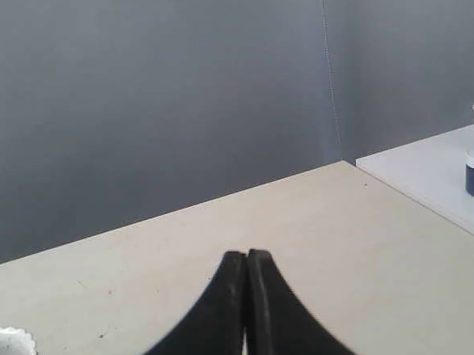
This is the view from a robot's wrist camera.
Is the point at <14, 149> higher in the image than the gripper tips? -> yes
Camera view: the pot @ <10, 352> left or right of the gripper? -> left
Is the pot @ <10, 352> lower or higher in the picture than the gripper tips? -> lower
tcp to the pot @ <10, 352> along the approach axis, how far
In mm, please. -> approximately 177 mm
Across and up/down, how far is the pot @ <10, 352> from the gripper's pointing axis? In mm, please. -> left 208 mm and down 200 mm
